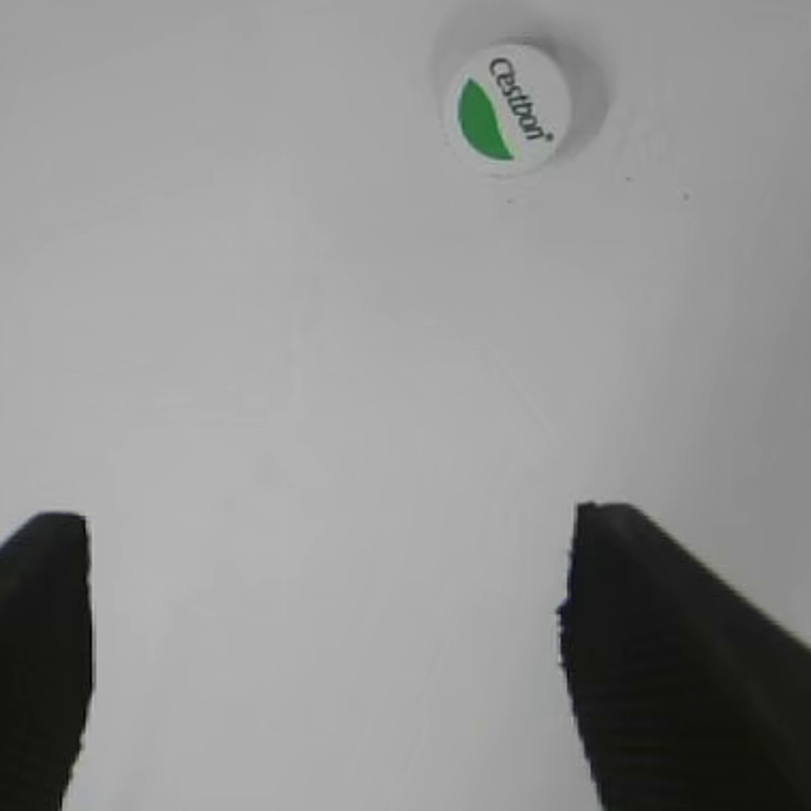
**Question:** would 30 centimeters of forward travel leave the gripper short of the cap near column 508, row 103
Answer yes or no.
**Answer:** No

